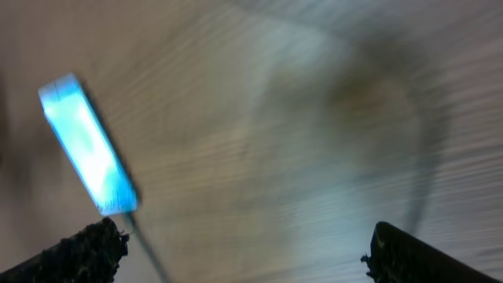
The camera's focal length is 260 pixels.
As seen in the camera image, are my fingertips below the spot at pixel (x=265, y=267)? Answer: No.
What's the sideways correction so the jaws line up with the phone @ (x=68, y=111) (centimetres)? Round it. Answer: Best guess: 21 cm to the left.
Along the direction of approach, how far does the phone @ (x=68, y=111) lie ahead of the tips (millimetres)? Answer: Around 204 mm to go.
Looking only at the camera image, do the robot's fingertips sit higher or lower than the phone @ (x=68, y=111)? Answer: In the camera image, the robot's fingertips appear lower than the phone @ (x=68, y=111).
